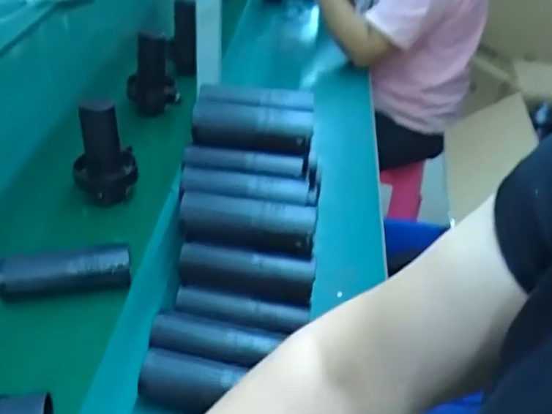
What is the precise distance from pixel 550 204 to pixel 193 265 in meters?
0.498

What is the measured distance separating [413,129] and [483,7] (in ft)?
1.589

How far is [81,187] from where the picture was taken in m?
0.920

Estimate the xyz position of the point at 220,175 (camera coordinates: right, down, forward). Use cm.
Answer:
(-7.2, -4.1, 75.2)

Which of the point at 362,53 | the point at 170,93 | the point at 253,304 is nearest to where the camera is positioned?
the point at 253,304

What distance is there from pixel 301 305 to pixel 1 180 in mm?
945

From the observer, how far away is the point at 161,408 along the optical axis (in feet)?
2.041

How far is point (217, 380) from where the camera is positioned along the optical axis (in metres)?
0.623

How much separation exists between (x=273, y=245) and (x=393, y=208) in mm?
1355

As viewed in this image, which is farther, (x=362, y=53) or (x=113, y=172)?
(x=362, y=53)

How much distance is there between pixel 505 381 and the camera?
0.825 feet

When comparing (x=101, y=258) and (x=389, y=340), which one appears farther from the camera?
(x=101, y=258)

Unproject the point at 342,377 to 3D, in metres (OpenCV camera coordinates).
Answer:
(0.043, 0.112, 0.381)

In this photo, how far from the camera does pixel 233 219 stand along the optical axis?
0.698 metres

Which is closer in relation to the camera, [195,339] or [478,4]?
[195,339]

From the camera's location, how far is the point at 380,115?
1581 millimetres

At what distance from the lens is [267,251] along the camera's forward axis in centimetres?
69.9

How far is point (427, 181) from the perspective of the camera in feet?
6.951

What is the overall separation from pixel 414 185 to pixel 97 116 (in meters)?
1.431

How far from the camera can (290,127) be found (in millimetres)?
845

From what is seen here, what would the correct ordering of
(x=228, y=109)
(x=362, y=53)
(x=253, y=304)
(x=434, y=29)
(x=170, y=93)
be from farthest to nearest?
(x=434, y=29), (x=362, y=53), (x=170, y=93), (x=228, y=109), (x=253, y=304)

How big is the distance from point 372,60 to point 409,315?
1258 millimetres

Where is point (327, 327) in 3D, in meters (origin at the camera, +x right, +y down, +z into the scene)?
(0.035, 0.081, 0.392)
